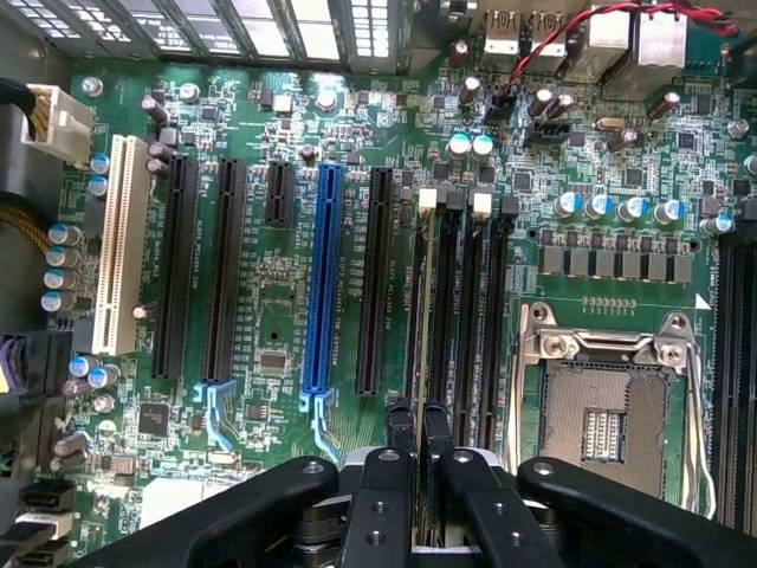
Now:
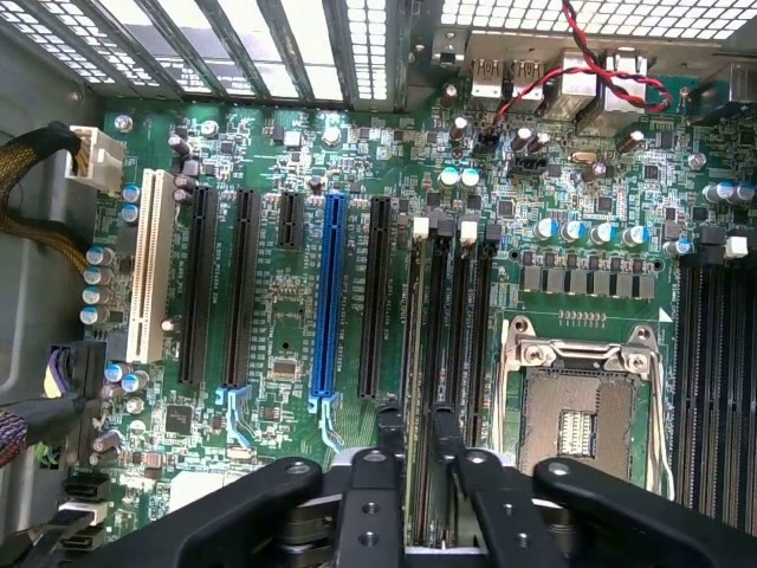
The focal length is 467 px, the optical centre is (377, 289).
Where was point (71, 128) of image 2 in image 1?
[28, 86]
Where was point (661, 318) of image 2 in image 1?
[698, 305]
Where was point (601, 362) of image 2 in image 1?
[630, 354]
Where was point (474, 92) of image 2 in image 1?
[488, 48]
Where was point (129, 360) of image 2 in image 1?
[95, 351]
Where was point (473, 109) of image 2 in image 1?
[485, 70]
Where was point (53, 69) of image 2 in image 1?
[9, 18]
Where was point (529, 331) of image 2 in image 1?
[549, 320]
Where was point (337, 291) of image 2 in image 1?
[332, 274]
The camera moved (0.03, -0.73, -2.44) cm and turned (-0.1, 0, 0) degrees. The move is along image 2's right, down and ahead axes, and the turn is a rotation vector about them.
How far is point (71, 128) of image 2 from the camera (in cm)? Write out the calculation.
Same point in image 1: (28, 86)
Lens distortion: small
With the camera's turn undone = (28, 86) rotated by (0.1, 0, 0) degrees = (28, 85)
Parallax in x = 28 − 71 = -43 px
Pixels from centre = 28 − 377 = -349 px
Depth = (focal length × move right − pixels from centre × move ahead) ÷ parallax = (467 × 0.03 − (-349) × (-2.44)) ÷ (-43) = (14.01 − 851.56) ÷ (-43) = -837.55 ÷ (-43) = 19.5 cm
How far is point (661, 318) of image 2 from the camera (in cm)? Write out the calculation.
Same point in image 1: (698, 305)
Lens distortion: small
With the camera's turn undone = (698, 305) rotated by (0.1, 0, 0) degrees = (698, 304)
Parallax in x = 698 − 661 = 37 px
Pixels from centre = 698 − 377 = 321 px
Depth = (focal length × move right − pixels from centre × move ahead) ÷ parallax = (467 × 0.03 − 321 × (-2.44)) ÷ 37 = (14.01 − (-783.24)) ÷ 37 = 797.25 ÷ 37 = 21.5 cm
